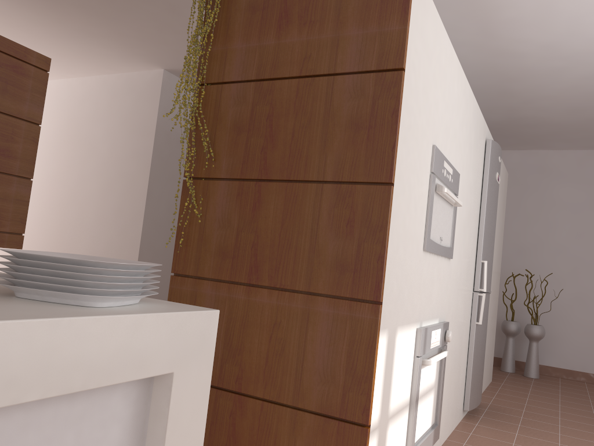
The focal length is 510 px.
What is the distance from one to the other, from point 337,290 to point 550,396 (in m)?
3.63

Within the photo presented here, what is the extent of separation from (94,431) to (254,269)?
1.20m

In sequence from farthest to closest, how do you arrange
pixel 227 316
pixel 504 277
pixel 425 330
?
pixel 504 277 > pixel 425 330 > pixel 227 316

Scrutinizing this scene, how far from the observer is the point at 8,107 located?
2994 millimetres

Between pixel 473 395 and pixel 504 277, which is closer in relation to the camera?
pixel 473 395

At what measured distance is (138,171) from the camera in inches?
182

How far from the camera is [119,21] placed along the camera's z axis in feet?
12.2

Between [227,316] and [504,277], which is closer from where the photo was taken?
[227,316]

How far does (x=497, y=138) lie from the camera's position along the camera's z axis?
5.62 metres

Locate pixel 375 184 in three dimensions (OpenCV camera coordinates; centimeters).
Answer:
(27, -13, 178)

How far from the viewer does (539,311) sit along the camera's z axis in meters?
5.71

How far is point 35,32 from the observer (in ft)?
13.5

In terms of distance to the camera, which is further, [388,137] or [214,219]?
[214,219]

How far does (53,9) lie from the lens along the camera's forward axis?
3.66 metres

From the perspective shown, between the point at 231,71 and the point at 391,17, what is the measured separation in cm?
67

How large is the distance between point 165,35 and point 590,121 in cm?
382

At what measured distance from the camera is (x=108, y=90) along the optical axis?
4915 mm

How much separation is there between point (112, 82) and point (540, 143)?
4.51 meters

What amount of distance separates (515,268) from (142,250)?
4.08 m

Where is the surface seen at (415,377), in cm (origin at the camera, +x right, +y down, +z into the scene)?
(49, 64, 213)

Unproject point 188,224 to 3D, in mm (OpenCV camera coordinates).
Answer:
(-442, 6, 2104)

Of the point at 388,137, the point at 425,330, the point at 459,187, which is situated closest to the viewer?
the point at 388,137

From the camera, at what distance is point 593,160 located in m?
5.64
